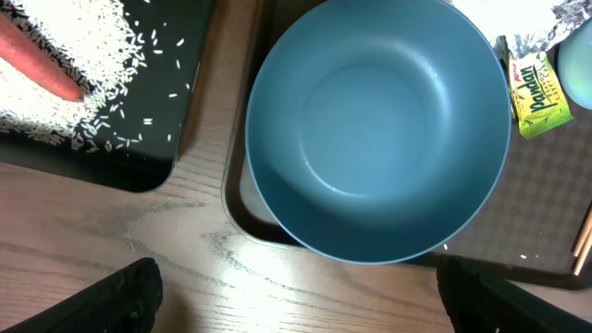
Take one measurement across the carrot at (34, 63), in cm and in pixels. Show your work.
True span ≈ 2.0 cm
Opposite edges: (24, 75), (44, 53)
Span in pixels = √((44 - 24)² + (75 - 53)²) = 30 px
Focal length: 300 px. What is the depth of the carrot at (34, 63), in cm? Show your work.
Distance from the camera = focal length · true span / span in pixels = 300 · 2.0 / 30 = 20.0 cm
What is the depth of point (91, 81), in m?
0.233
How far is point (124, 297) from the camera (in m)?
0.080
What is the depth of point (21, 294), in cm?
26.3
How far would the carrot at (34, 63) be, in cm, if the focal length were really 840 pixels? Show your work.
Distance from the camera = focal length · true span / span in pixels = 840 · 2.0 / 30 = 56.0 cm
